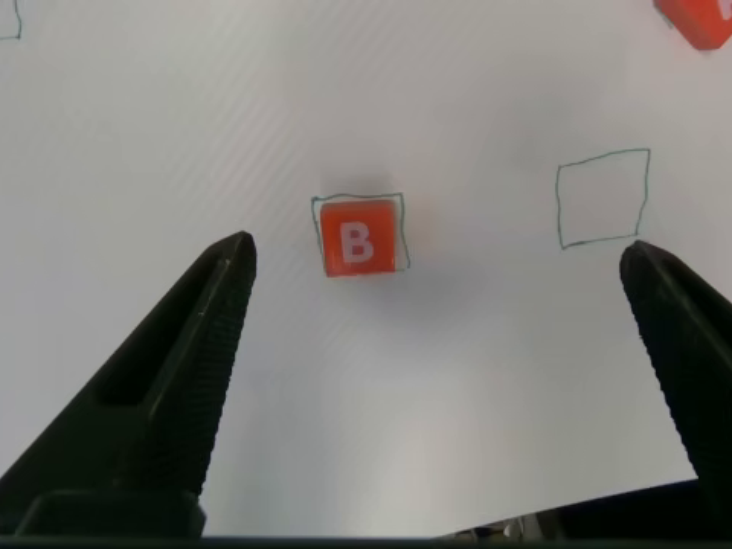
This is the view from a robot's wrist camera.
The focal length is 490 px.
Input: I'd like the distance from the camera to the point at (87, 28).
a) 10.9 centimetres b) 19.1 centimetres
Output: b)
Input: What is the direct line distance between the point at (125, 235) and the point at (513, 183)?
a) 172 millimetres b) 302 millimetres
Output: a)
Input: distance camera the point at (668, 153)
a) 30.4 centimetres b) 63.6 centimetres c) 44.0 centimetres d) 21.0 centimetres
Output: d)
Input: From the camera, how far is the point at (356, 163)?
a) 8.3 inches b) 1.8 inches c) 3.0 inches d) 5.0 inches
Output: a)
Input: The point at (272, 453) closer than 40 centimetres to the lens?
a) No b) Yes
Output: b)
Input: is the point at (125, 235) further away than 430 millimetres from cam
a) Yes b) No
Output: b)
